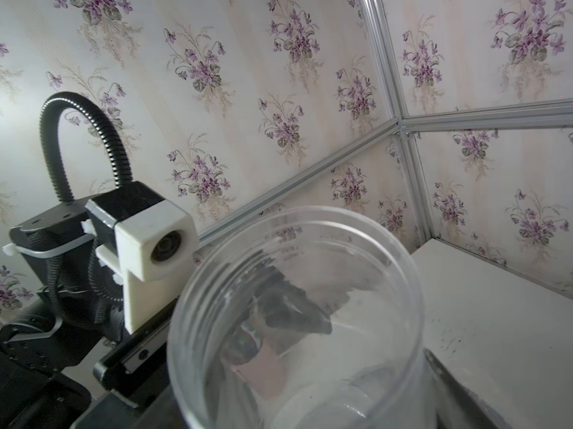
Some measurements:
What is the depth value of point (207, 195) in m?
0.643
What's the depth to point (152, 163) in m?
0.596
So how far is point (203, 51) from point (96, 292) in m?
0.524
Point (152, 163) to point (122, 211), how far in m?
0.503
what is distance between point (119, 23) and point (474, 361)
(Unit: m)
0.917
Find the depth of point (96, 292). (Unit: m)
0.205
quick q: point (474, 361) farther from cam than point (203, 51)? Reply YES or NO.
NO
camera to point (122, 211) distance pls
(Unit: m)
0.145
